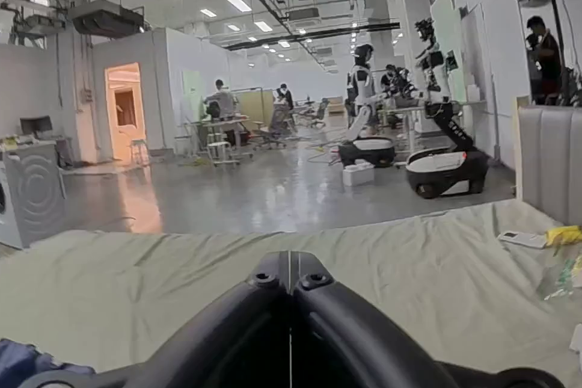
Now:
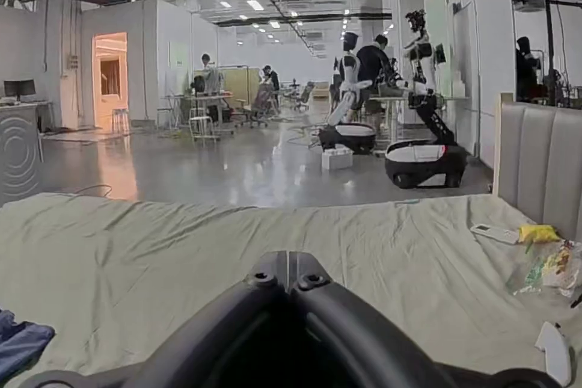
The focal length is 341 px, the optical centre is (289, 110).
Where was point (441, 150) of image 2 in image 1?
[462, 157]
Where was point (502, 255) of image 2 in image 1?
[531, 260]
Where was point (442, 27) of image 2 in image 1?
[451, 33]
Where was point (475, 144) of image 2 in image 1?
[495, 146]
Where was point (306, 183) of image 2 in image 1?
[329, 200]
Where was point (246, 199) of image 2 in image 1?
[270, 222]
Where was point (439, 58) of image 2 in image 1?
[451, 65]
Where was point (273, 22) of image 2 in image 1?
[283, 42]
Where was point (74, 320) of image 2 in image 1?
[114, 359]
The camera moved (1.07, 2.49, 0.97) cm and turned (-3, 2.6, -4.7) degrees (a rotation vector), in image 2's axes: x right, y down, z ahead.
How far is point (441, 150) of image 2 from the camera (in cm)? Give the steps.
In image 1: (462, 157)
Lens distortion: too large to triangulate
Depth ≈ 267.1 cm
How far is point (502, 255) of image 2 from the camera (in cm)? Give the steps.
In image 1: (531, 260)
Lens distortion: too large to triangulate
Depth ≈ 68.3 cm
